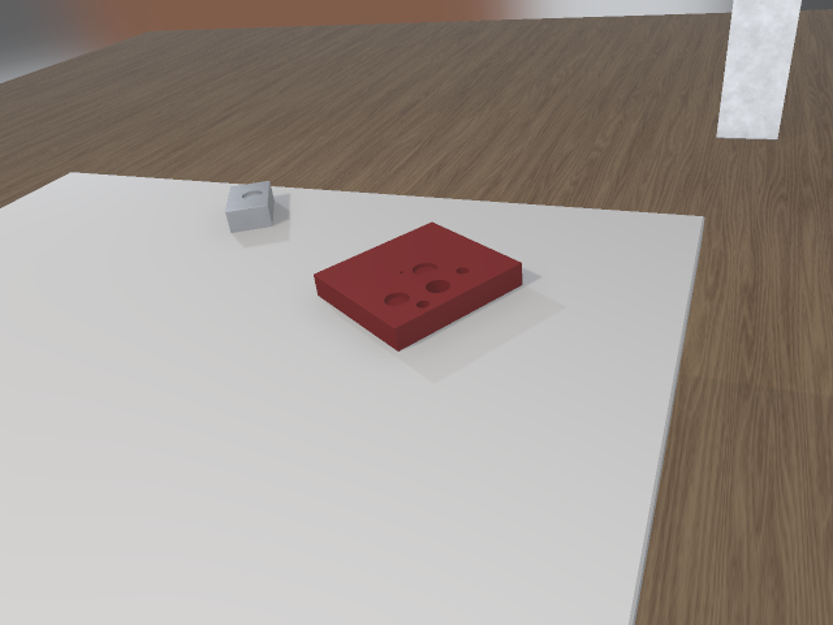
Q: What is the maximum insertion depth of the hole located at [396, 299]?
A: 0.005 meters
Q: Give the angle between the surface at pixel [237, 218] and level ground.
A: 89°
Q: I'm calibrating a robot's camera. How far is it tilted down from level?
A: 33°
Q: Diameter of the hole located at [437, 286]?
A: 0.023 meters
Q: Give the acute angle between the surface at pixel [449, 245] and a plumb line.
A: 90°
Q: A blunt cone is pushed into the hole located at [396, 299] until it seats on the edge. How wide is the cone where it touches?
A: 0.023 meters
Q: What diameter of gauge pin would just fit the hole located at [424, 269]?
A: 0.024 meters
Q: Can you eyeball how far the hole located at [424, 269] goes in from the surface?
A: 0.004 meters
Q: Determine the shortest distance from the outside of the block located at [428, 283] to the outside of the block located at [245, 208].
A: 0.182 meters
